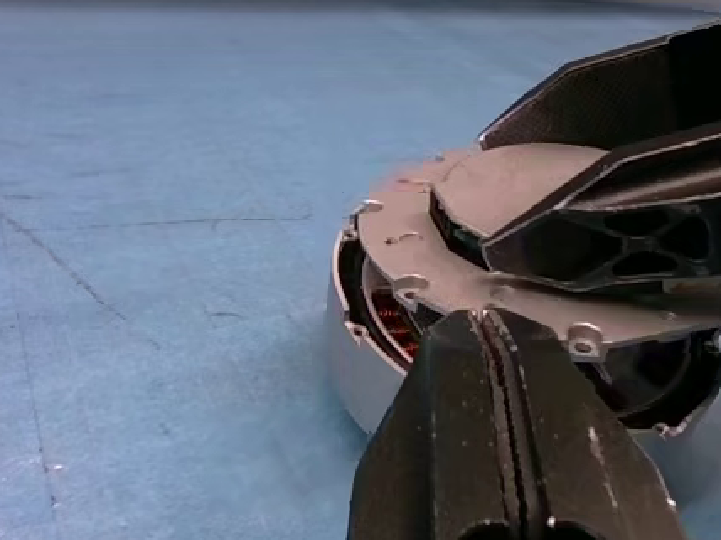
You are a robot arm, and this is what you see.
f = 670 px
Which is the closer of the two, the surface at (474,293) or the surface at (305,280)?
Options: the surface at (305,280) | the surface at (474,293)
the surface at (474,293)

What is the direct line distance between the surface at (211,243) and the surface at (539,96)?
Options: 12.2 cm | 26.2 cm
12.2 cm

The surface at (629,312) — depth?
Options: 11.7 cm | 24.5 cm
11.7 cm

